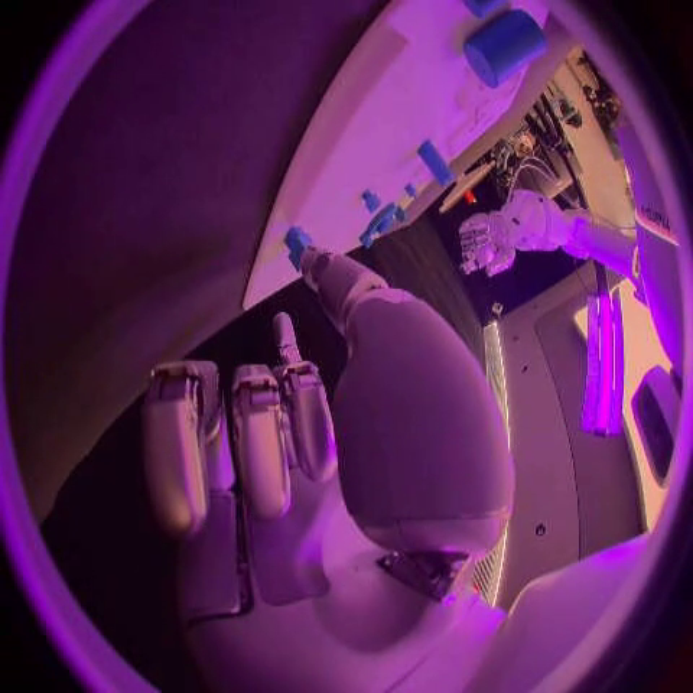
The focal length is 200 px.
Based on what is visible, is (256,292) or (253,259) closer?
(253,259)

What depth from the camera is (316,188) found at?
4.17 inches

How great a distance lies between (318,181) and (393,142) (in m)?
0.06

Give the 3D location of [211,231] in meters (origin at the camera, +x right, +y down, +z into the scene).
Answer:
(-0.075, -0.053, 0.089)

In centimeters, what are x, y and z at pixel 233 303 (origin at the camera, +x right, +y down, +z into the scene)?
(-10.6, -3.3, 17.1)

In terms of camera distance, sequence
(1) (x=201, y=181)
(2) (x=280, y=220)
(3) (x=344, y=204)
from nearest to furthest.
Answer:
1. (1) (x=201, y=181)
2. (2) (x=280, y=220)
3. (3) (x=344, y=204)

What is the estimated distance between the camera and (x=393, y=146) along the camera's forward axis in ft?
0.37

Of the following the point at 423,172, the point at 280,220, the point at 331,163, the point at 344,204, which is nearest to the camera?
the point at 331,163

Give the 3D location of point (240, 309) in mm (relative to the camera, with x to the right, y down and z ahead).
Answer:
(-109, -32, 192)

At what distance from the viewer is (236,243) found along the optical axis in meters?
0.11

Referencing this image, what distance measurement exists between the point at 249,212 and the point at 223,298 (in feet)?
0.24

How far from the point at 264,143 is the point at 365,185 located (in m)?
0.10

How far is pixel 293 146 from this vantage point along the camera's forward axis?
3.31 inches

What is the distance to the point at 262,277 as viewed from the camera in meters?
0.17

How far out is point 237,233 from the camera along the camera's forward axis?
108 mm

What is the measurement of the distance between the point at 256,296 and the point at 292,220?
9.1 centimetres

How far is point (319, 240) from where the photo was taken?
20.1cm

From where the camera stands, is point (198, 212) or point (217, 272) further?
point (217, 272)

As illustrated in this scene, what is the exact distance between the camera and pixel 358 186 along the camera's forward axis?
13.7 cm

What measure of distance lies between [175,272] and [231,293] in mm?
69

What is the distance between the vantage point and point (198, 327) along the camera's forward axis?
14.7 cm

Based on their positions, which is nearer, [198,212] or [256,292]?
[198,212]
